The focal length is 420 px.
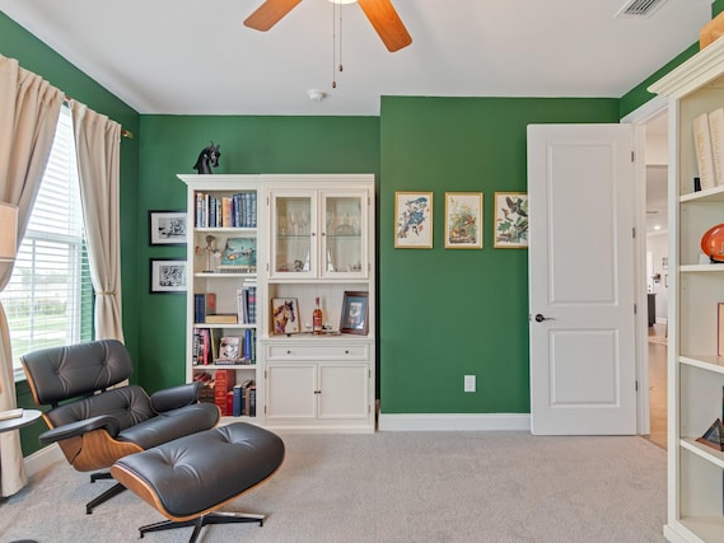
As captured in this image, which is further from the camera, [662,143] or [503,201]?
[662,143]

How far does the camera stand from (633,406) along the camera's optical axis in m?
3.13

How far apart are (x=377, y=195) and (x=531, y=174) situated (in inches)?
50.4

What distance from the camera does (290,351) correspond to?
335 cm

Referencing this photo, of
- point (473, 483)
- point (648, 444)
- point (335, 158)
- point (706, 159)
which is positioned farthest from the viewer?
point (335, 158)

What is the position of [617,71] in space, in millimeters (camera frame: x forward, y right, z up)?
(2964, 1844, 1439)

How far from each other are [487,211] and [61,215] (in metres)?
3.12

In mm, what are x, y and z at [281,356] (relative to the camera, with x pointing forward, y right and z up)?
(3347, -632, -676)

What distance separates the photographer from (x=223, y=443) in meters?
2.12

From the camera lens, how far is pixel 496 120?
133 inches

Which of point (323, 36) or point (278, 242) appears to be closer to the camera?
point (323, 36)

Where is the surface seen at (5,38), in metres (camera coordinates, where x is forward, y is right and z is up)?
(2.44, -2.02, 1.32)

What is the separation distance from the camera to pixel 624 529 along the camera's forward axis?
6.61ft

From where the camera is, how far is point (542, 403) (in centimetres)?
316

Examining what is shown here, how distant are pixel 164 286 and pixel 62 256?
3.06ft

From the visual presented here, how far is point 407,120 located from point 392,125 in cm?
13

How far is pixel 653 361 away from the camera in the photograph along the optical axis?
602 cm

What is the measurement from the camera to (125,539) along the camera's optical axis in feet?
6.51

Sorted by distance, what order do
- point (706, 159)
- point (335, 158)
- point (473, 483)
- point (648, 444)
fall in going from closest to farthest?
1. point (706, 159)
2. point (473, 483)
3. point (648, 444)
4. point (335, 158)

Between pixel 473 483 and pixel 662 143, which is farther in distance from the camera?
pixel 662 143

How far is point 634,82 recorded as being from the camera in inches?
122

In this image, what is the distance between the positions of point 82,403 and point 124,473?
89 cm

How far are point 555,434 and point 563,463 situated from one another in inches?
18.5
